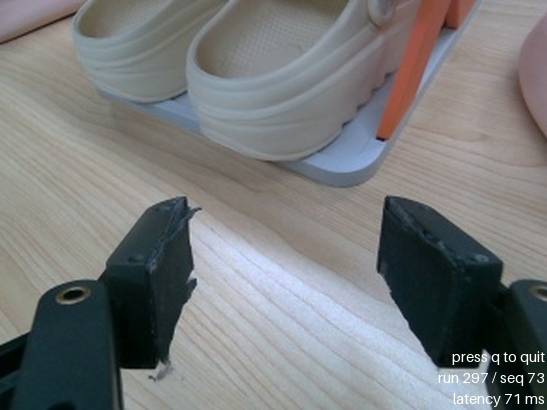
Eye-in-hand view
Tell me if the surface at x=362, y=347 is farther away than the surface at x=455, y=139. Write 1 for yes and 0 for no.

0

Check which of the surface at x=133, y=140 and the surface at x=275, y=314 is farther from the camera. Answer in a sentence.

The surface at x=133, y=140 is further.

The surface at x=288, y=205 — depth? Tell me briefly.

Maybe 205 millimetres.

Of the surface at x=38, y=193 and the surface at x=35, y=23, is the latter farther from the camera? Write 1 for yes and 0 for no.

1

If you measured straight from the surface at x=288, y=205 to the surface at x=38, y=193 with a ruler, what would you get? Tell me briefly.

Roughly 170 millimetres in a straight line.

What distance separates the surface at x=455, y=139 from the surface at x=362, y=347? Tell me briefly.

~128 millimetres

